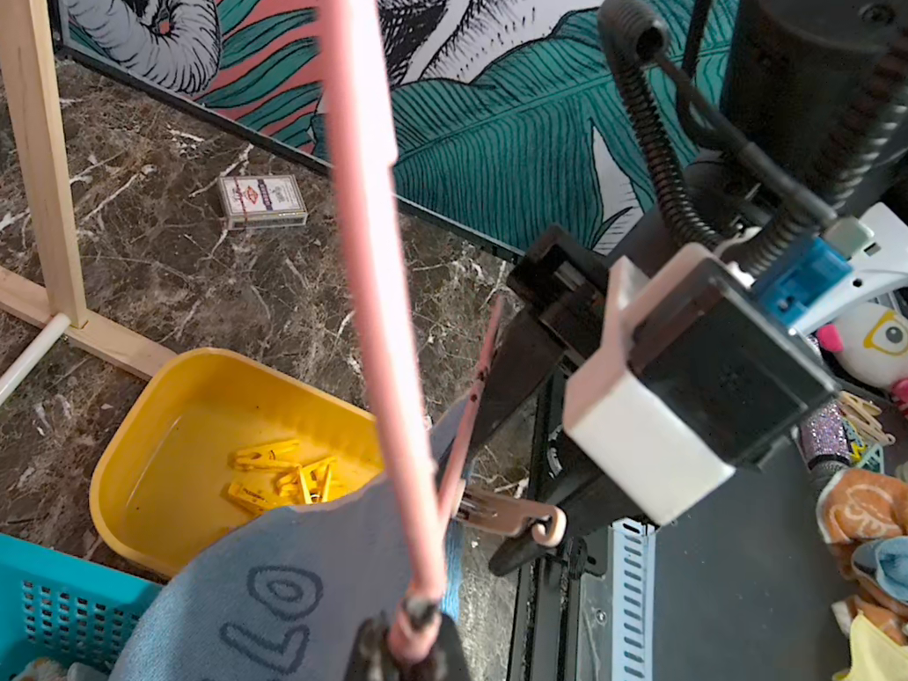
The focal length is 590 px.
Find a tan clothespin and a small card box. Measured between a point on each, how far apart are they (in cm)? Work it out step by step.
Tan clothespin: at (511, 518), depth: about 21.4 cm
Small card box: at (265, 201), depth: about 66.1 cm
Offset across the image: about 26.0 cm
Depth offset = 66.1 - 21.4 = 44.7 cm
Total distance = sqrt(offset across the image^2 + depth offset^2) = sqrt(26.0^2 + 44.7^2) = 51.7 cm
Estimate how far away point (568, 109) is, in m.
0.685
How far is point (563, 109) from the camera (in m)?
0.686
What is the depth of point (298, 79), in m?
0.752
